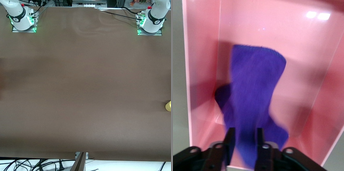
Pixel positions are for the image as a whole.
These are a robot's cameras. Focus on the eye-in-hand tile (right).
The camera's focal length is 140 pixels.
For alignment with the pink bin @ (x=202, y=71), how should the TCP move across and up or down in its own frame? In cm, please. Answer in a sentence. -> Move 7.5 centimetres to the left and 7.6 centimetres up to align with the pink bin @ (x=202, y=71).
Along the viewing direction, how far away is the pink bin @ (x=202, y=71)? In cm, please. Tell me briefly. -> 22.0 centimetres from the camera.
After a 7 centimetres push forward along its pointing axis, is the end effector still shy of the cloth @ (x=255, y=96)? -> No
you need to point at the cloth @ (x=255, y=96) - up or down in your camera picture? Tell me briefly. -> Should be up.
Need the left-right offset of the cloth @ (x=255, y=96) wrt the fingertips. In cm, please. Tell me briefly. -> Around 1.0 centimetres to the right.
